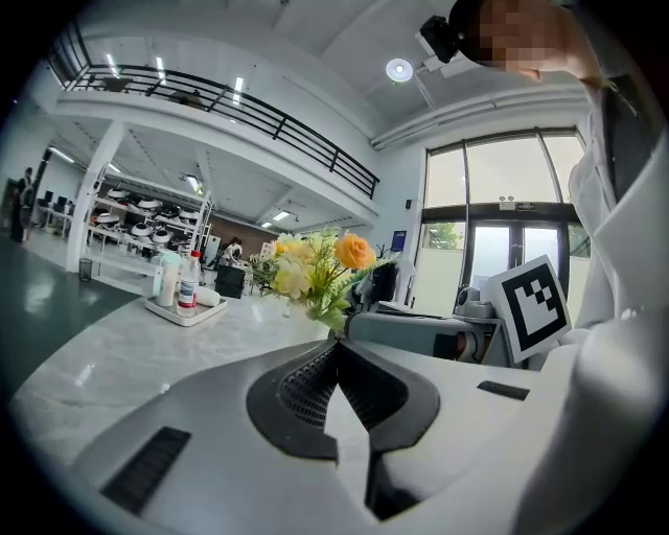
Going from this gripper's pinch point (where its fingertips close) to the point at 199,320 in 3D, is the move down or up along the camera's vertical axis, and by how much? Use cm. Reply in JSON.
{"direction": "down", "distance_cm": 24.1}

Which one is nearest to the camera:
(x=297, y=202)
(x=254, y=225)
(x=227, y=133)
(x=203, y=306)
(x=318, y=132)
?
(x=203, y=306)

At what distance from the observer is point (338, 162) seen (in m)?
4.684

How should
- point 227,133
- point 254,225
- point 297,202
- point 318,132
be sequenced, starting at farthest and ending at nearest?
point 254,225
point 297,202
point 318,132
point 227,133

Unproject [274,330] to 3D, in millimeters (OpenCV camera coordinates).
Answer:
(-376, 407, 842)

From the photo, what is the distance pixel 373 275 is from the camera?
401.2 centimetres

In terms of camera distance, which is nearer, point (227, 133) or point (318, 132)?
point (227, 133)

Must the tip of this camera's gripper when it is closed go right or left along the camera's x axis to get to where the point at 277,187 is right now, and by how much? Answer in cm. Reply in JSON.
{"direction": "left", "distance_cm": 210.4}

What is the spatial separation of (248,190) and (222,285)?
3.982m

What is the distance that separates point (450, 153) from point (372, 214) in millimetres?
3429

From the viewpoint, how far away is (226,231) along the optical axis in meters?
8.236

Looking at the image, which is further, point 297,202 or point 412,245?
point 297,202

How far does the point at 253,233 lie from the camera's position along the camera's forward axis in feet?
29.442

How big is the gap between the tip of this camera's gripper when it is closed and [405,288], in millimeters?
4187

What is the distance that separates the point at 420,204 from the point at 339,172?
9.044ft

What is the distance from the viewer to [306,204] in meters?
5.860

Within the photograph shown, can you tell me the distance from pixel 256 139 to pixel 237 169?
1808 mm

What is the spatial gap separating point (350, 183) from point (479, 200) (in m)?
3.926

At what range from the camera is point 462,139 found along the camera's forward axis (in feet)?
11.631

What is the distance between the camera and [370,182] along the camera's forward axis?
557.0 centimetres

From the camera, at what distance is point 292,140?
369.6 cm

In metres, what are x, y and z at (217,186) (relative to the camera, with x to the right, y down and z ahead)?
(-5.015, -3.101, 5.268)

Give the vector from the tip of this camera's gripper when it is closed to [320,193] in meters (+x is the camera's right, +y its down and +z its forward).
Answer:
(-0.517, -1.907, 4.031)

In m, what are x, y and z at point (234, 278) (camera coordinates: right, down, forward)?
(-2.675, 0.447, 3.626)

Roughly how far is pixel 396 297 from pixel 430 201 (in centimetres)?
314.0

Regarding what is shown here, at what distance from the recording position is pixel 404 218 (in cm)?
455.0

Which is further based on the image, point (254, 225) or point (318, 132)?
point (254, 225)
